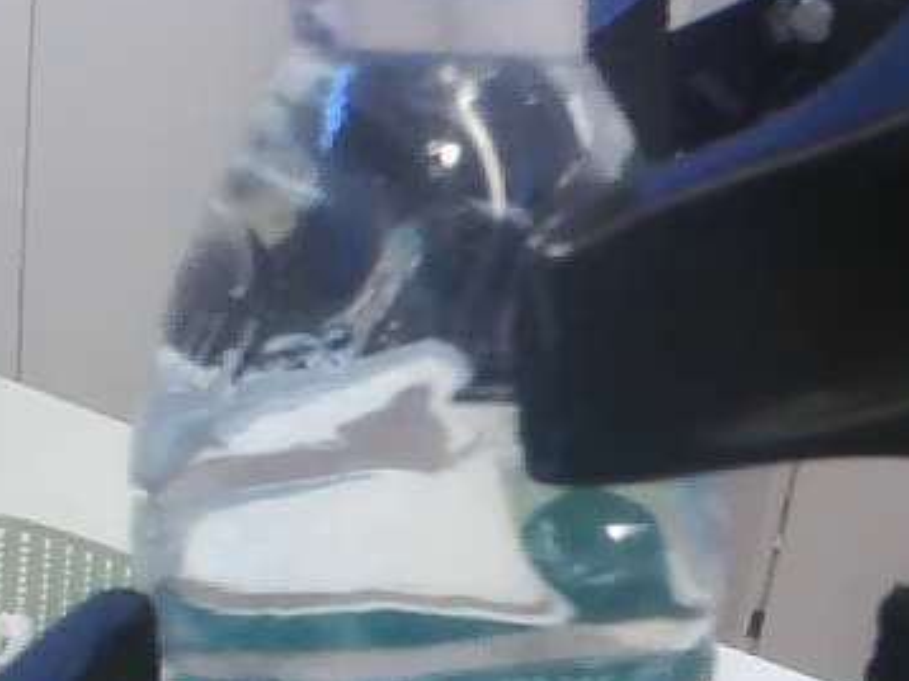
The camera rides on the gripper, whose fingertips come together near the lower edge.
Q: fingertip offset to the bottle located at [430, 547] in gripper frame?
Left 8 mm, up 14 mm, forward 1 mm

